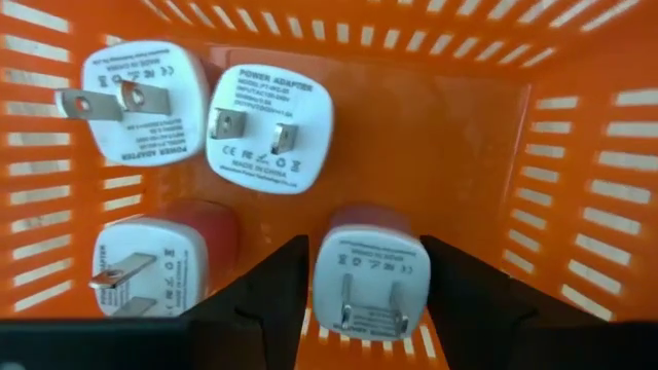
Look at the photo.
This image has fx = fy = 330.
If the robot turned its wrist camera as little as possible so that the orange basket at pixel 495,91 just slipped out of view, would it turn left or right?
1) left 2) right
1

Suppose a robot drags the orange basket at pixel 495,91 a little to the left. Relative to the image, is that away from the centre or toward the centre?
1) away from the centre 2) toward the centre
2

